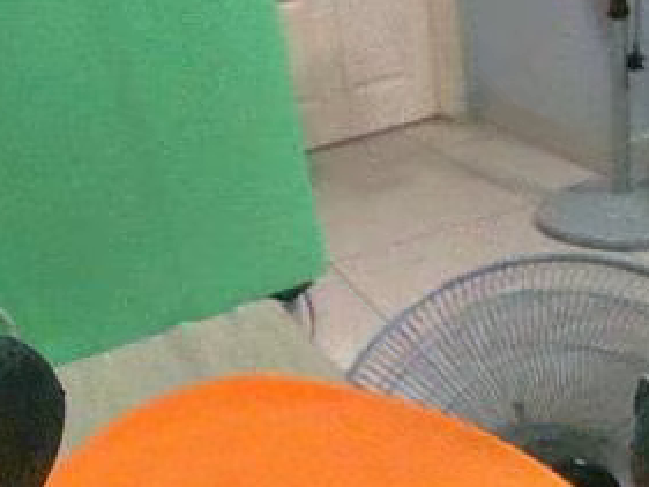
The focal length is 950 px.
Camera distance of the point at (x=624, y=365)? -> 90.8 cm
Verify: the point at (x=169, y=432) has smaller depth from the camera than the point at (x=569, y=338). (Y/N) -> Y
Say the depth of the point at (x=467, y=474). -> 33.6 cm
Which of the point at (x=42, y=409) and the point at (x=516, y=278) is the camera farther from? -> The point at (x=516, y=278)
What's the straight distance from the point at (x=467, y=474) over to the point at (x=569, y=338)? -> 60.6 cm
